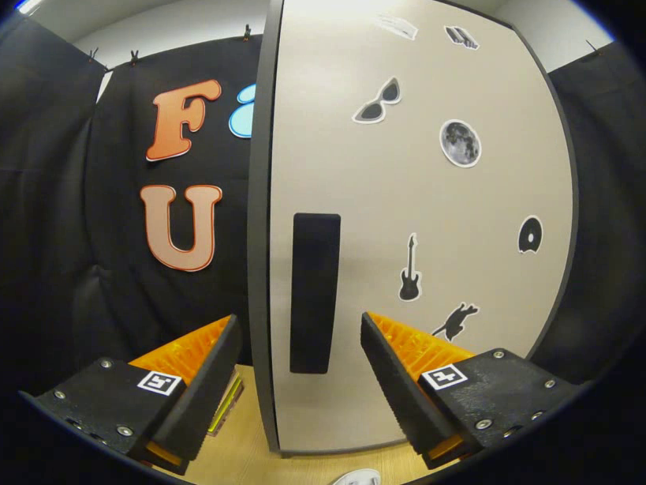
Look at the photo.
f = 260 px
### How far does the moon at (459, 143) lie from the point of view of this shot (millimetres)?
181 millimetres

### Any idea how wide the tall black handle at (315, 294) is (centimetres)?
3.1 centimetres

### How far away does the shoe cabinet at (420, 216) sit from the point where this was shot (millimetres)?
182 millimetres

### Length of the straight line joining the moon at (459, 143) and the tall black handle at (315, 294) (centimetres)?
18.0 centimetres

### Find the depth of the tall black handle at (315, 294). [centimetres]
17.0 centimetres

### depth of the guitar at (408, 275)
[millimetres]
183 millimetres

